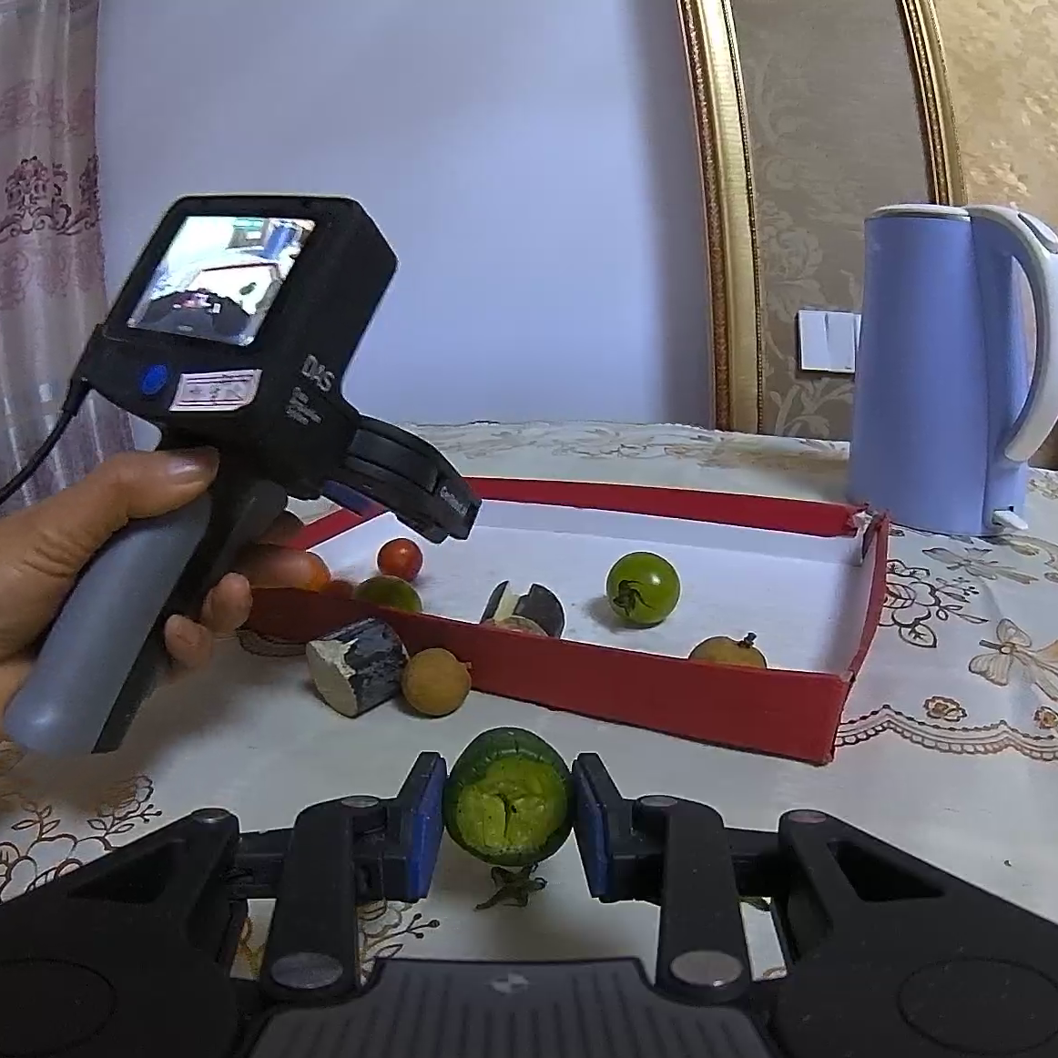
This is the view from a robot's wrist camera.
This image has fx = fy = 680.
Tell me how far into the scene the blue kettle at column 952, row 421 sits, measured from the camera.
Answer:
0.380m
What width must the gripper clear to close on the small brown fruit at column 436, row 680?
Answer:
0.027m
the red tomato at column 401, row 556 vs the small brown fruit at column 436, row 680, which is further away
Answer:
the red tomato
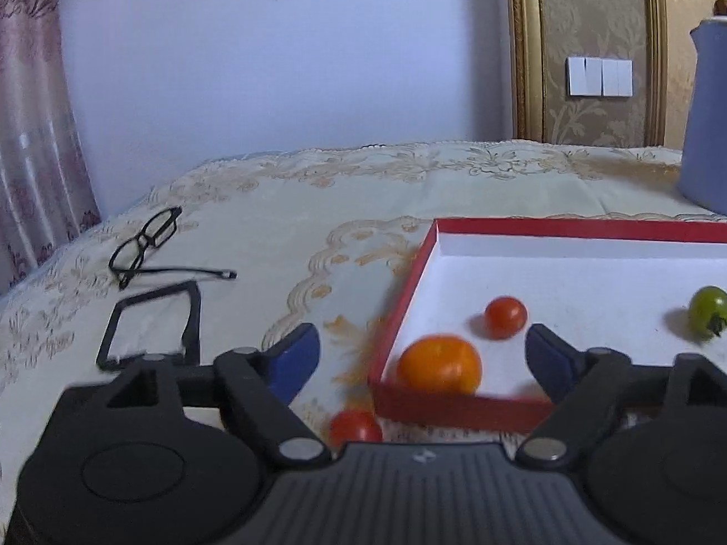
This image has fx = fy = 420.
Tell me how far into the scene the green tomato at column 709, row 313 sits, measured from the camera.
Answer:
0.223m
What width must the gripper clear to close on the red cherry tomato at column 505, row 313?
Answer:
0.027m
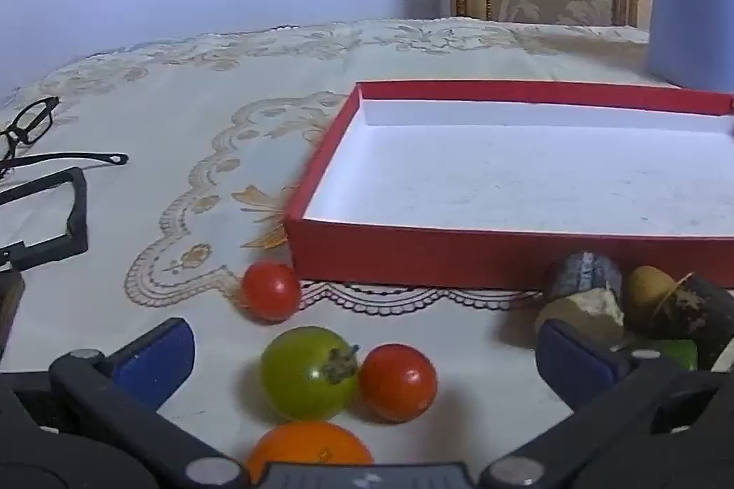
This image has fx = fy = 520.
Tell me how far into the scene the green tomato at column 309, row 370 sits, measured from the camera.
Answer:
0.162m
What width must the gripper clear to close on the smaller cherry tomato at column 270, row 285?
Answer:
0.024m
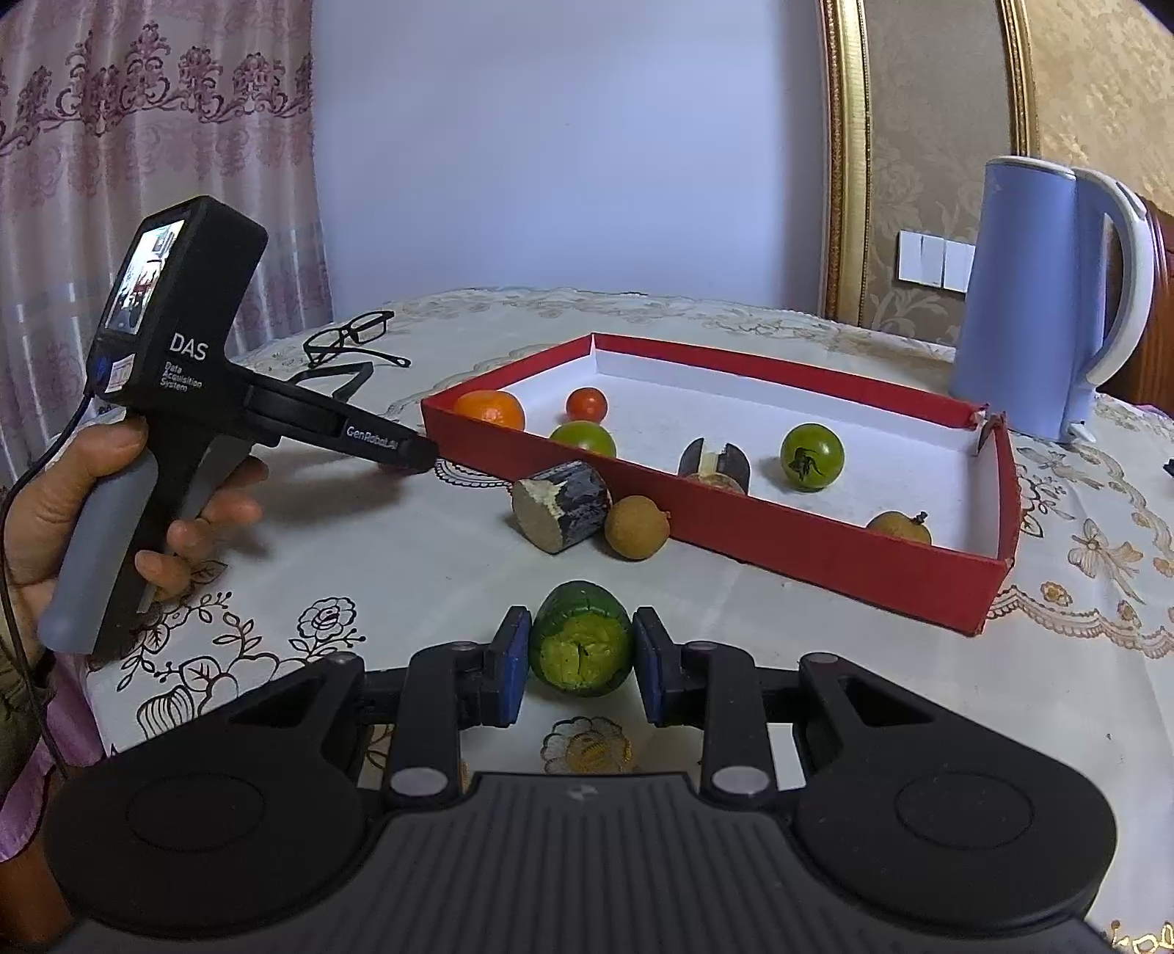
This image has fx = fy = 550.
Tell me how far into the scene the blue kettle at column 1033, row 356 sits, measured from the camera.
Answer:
0.322m
